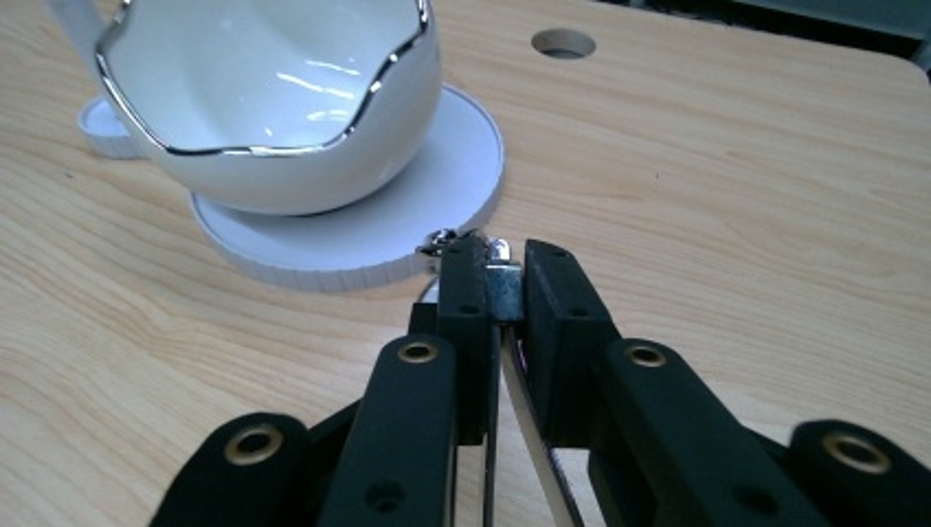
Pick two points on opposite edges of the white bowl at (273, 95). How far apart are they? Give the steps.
Physical size ≈ 11.9 cm
Edge pixels: (115, 107), (433, 107)
Size in the image = 433 - 115 = 318 px
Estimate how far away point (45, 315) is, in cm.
21.1
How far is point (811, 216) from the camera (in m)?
0.250
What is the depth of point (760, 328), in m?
0.207
